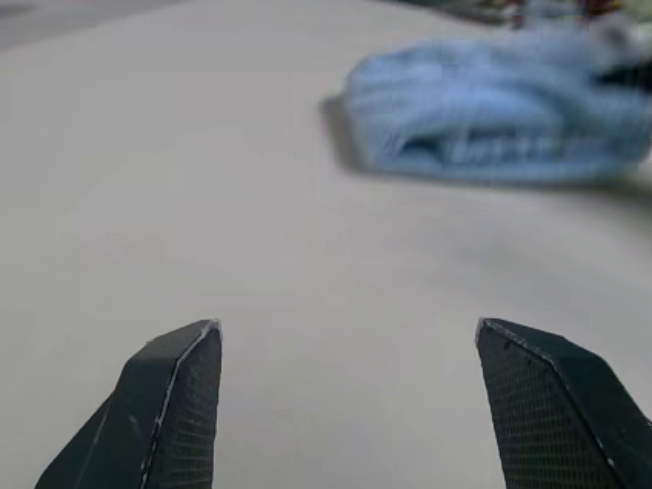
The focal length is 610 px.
Euclidean distance the towel at pixel (x=494, y=108) to the point at (x=545, y=360) - 30cm
the towel at pixel (x=494, y=108) camera distance - 36cm
nearer of the point at (x=531, y=449) and the point at (x=563, y=62) - the point at (x=531, y=449)
more distant: the point at (x=482, y=334) or the point at (x=351, y=171) - the point at (x=351, y=171)
